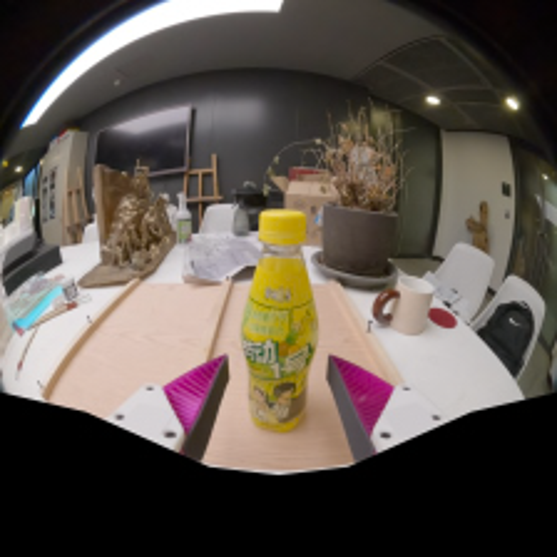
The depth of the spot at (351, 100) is 80.5 in.
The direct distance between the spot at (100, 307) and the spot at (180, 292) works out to 9.1 in.
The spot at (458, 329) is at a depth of 14.4 in.
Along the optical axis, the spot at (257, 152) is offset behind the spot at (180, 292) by 68.7 in.
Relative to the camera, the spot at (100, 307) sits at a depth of 15.9 in.
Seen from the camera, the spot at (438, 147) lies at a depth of 100.0 in.
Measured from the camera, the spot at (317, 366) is 12.0 in away.
